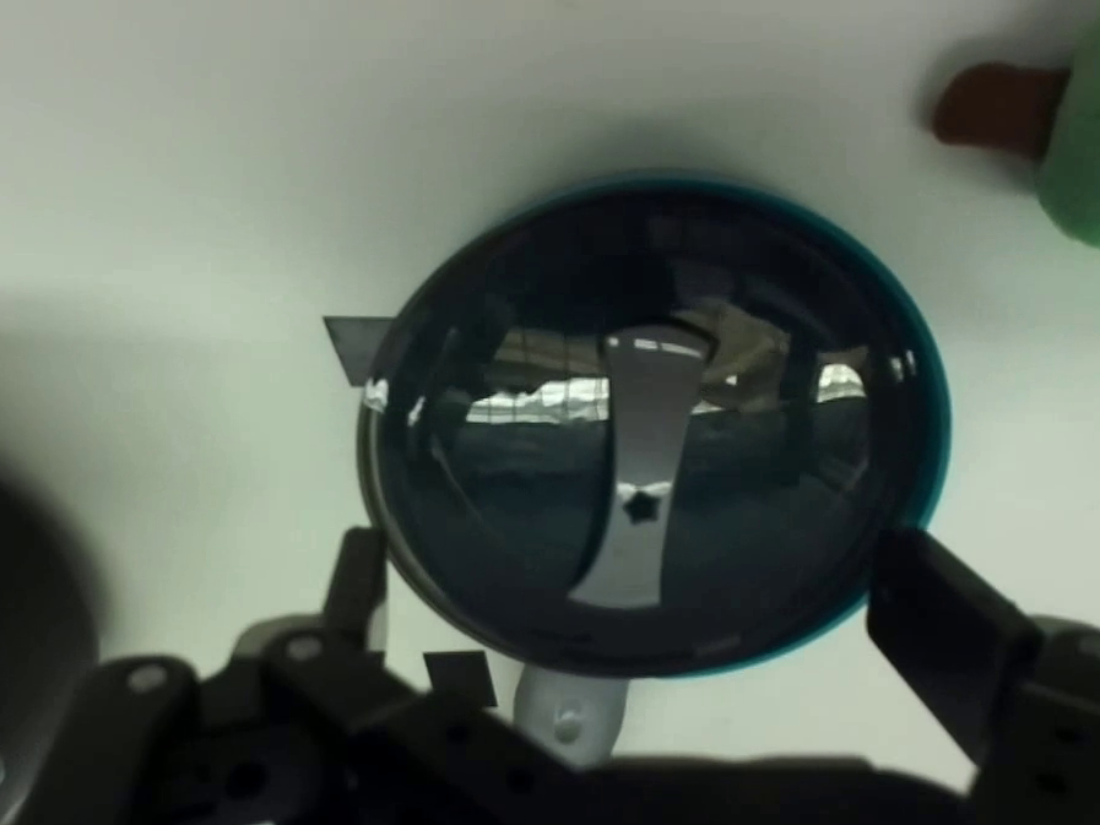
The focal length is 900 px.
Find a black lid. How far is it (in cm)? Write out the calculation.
Position in the image: (574, 456)
Opposite edges: (358, 428), (948, 428)
Apparent size = 948 - 358 = 590 px
Physical size: about 11.3 cm
Depth = focal length * physical size / apparent size = 900 * 11.3 / 590 = 17.2 cm
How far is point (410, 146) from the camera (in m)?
0.189
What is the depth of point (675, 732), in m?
0.253
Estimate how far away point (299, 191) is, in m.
0.197
